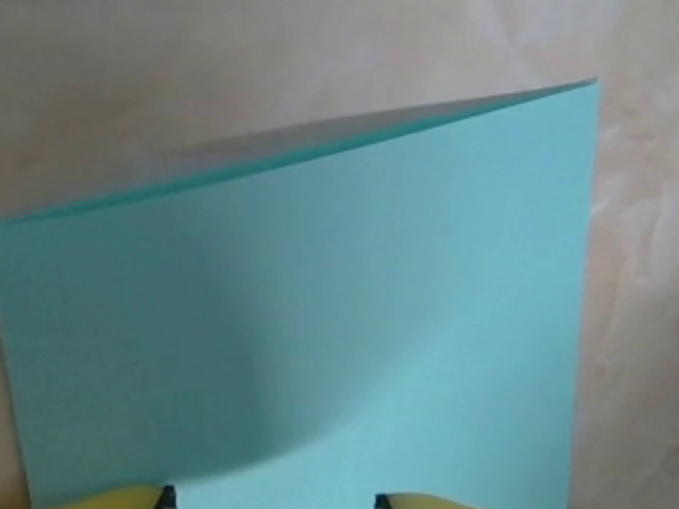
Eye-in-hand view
- The surface at <204, 295> is how far from the camera?
- 9.4 centimetres
- Tell me which of the surface at <160, 181> and the surface at <588, 149> is more distant from the lens.
- the surface at <588, 149>
- How far does the surface at <315, 153> lie from the point of view of this shot?
- 9.8 centimetres
